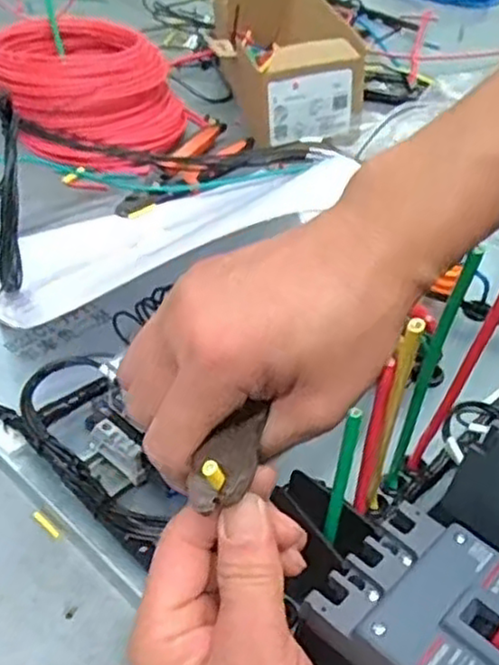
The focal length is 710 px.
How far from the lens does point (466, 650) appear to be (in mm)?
264

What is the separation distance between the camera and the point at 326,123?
0.701 m

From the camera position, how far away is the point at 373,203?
293 mm

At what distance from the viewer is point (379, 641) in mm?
267

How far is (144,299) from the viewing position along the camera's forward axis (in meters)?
0.474

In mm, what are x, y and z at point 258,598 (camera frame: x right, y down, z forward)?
(4, 100, 256)

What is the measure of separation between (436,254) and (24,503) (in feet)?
0.847

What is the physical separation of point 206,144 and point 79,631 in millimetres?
494

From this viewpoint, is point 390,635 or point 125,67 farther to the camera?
point 125,67

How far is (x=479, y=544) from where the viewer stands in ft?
0.993

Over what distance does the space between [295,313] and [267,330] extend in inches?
0.51

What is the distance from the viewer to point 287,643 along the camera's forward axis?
251mm

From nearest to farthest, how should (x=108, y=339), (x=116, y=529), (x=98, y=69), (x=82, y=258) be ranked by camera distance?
1. (x=116, y=529)
2. (x=108, y=339)
3. (x=82, y=258)
4. (x=98, y=69)

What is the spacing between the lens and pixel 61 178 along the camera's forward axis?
642 mm

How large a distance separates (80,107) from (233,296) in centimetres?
46.6

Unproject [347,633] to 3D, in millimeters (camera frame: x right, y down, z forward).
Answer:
(40, 122, 276)

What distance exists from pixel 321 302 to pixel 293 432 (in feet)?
0.179

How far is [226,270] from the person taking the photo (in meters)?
0.293

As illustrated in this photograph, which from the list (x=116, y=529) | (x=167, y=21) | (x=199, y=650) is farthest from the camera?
(x=167, y=21)

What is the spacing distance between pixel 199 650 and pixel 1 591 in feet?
0.468

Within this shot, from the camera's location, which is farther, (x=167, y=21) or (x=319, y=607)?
(x=167, y=21)

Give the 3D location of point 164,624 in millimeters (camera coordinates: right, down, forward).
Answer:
(-33, 112, 261)

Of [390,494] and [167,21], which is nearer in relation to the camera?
[390,494]
